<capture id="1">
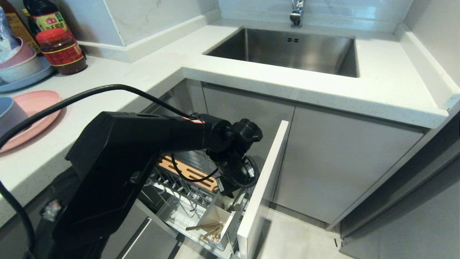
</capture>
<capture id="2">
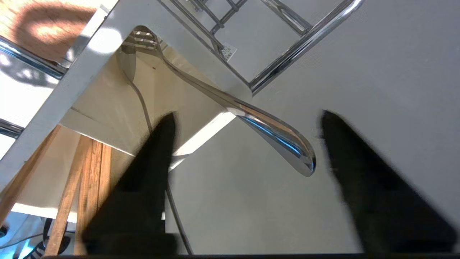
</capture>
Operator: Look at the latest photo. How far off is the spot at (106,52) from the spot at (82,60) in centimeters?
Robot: 1.1 centimeters
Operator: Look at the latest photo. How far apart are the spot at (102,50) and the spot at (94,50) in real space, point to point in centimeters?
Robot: 0.3 centimeters
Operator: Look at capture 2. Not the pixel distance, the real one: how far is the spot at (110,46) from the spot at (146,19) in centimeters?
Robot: 1.8 centimeters
